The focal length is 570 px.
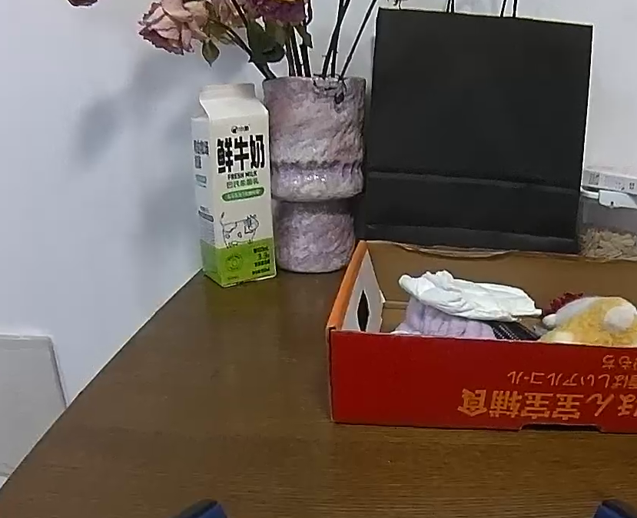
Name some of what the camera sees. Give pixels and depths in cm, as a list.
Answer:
- red box [537, 390]: 34.6 cm

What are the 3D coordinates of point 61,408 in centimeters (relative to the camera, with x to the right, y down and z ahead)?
(-48.4, 25.2, 96.6)

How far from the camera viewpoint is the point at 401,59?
63.1 centimetres

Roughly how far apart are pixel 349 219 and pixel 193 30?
297mm

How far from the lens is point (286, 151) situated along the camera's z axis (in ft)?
2.16

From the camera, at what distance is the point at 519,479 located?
0.31 meters

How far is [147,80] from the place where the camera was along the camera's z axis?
78.7 cm

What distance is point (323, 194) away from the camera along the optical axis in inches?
26.34

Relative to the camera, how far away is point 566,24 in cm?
57.2

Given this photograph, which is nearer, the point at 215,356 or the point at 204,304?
the point at 215,356

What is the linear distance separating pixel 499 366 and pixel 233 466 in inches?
7.07

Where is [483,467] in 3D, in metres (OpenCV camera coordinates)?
(0.101, 0.127, 0.326)

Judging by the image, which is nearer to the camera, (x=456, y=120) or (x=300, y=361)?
(x=300, y=361)

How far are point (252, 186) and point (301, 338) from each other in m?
0.21

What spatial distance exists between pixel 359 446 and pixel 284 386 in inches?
3.97

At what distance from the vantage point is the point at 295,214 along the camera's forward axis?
0.69 metres

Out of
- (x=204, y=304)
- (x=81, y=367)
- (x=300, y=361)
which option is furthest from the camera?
(x=81, y=367)

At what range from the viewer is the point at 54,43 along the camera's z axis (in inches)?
31.09
